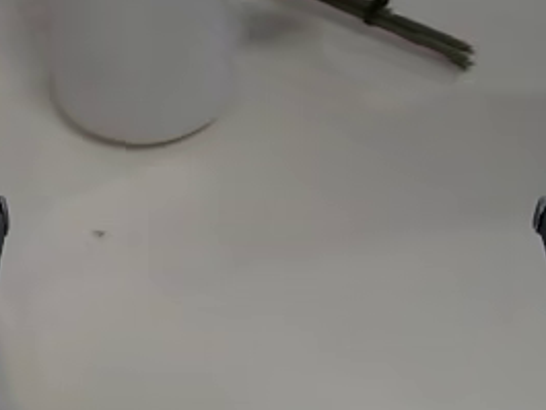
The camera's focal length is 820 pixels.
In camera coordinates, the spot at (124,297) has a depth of 29.7 centimetres.
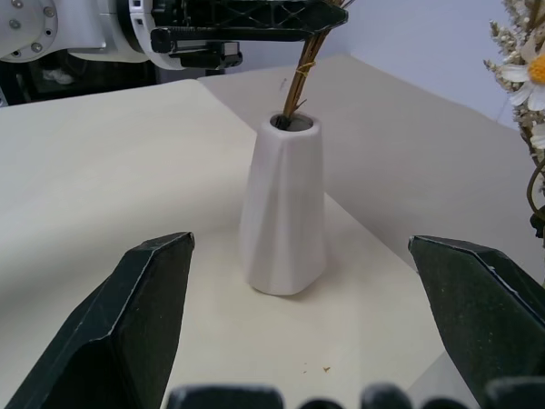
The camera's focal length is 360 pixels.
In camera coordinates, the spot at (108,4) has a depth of 20.9 centimetres.
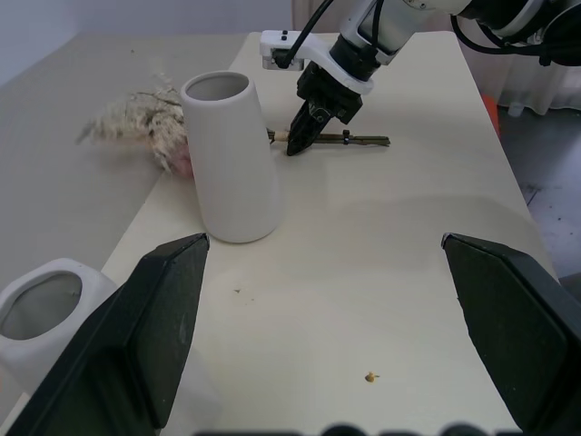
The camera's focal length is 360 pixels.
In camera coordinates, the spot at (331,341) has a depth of 26.5 centimetres.
